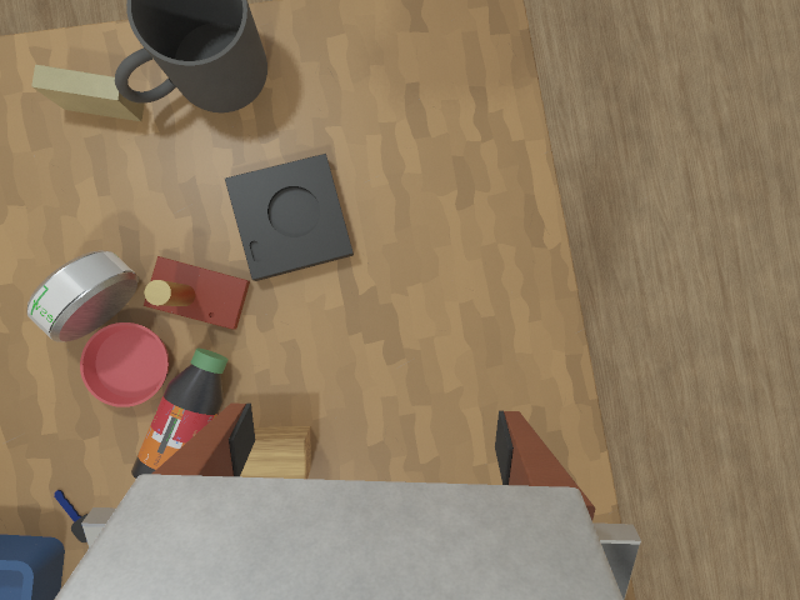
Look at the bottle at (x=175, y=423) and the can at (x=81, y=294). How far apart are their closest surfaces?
Roughly 8 centimeters

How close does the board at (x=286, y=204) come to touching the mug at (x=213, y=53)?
Roughly 7 centimeters

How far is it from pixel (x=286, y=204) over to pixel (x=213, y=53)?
Roughly 17 centimeters

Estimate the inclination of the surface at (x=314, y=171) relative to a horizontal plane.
Roughly 0 degrees

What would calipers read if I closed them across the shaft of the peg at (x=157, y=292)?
Roughly 2 centimeters

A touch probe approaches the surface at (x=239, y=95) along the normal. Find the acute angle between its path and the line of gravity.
Roughly 89 degrees

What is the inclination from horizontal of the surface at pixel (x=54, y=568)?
Roughly 90 degrees

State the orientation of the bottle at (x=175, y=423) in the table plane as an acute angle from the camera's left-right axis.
Roughly 68 degrees

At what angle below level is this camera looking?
Roughly 85 degrees

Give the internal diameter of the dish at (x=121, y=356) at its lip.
Roughly 7 centimeters

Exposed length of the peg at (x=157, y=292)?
Roughly 7 centimeters

